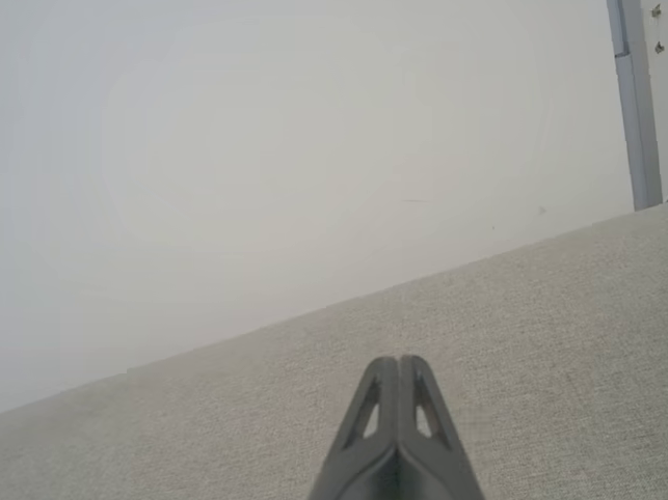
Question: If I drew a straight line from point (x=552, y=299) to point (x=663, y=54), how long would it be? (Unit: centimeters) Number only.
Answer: 37

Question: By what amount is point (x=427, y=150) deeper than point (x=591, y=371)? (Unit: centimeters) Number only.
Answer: 33

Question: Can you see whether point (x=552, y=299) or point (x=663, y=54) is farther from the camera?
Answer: point (x=663, y=54)

